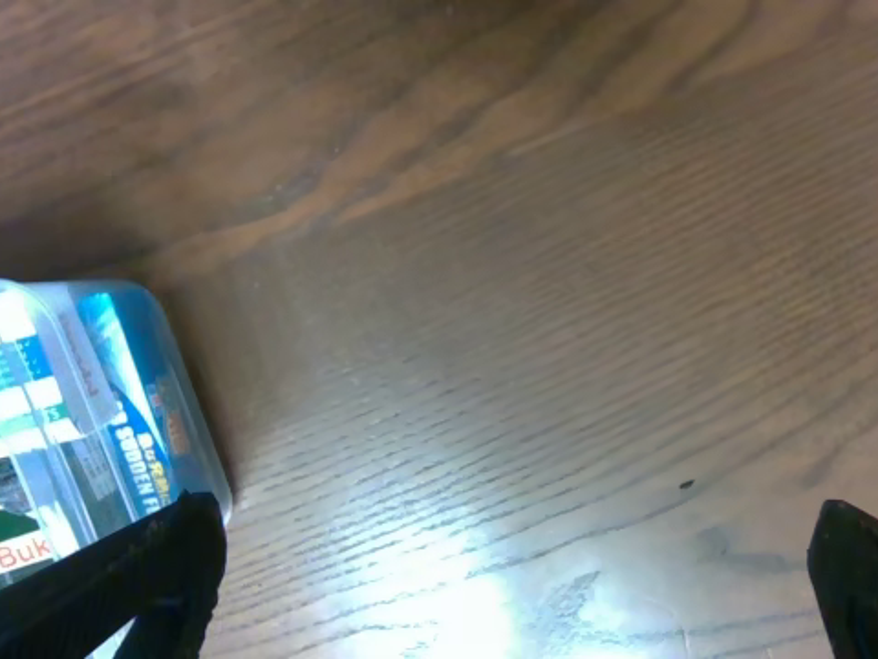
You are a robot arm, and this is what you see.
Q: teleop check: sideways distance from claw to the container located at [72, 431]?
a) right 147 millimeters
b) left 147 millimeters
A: b
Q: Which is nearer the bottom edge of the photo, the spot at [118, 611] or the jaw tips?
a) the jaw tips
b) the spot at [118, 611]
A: b
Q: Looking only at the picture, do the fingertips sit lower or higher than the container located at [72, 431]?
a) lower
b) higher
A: a
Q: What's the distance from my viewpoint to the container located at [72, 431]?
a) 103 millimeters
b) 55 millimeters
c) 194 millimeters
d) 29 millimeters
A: c
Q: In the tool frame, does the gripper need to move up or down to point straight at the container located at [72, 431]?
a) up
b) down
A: b
